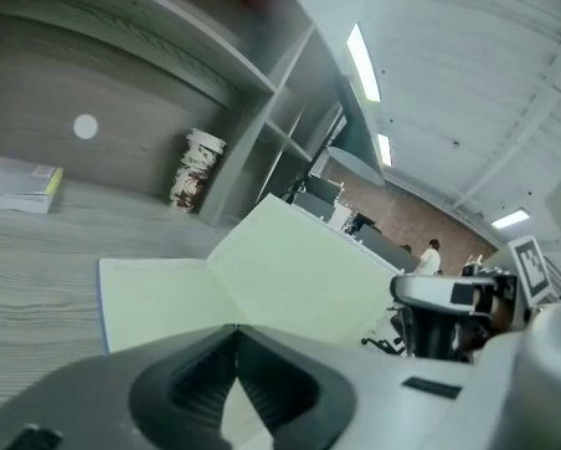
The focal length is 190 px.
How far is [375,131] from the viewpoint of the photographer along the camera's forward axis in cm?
331.1

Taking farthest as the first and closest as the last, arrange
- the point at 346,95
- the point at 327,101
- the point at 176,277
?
the point at 327,101, the point at 346,95, the point at 176,277

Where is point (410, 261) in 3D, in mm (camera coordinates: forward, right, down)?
(2030, 1511, 399)

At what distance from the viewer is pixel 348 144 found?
15.36 inches

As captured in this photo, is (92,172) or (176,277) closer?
(176,277)

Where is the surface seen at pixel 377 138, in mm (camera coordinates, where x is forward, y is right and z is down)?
(3280, 1846, -1576)

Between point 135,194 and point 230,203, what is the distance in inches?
11.98

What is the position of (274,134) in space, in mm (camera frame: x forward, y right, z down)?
(451, -8, -225)

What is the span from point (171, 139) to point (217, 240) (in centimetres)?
26.4

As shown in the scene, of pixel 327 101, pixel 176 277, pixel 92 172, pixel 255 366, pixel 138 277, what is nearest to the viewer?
pixel 255 366

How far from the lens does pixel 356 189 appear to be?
5079 mm

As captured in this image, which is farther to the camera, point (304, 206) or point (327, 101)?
point (304, 206)

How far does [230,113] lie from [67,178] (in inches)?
16.02

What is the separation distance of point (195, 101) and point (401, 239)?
17.126 ft

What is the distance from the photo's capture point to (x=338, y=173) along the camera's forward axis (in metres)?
5.374

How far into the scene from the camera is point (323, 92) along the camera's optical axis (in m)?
0.574

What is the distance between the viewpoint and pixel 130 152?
312mm

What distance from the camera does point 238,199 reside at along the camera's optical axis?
2.049ft

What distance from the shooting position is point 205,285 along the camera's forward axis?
0.221 meters

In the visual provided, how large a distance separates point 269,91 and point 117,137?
0.337 m

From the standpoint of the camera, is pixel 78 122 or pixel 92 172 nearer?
pixel 78 122

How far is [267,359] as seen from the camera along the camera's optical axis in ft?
0.238

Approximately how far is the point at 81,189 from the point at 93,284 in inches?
9.91
